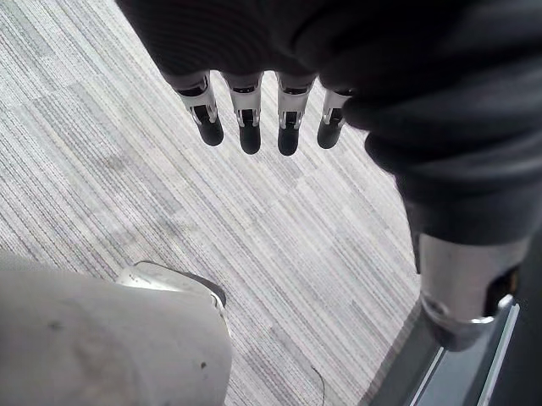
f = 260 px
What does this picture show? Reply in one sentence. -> A black and silver robotic hand with its fingers extended is seen from its wrist above a floor, with a pale rounded object at the lower left and a dark structure with metallic edges at the lower right.
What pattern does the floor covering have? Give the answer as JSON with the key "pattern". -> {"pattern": "striped"}
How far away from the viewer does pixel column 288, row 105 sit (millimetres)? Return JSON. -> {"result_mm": 140}
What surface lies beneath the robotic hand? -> a grey carpeted floor
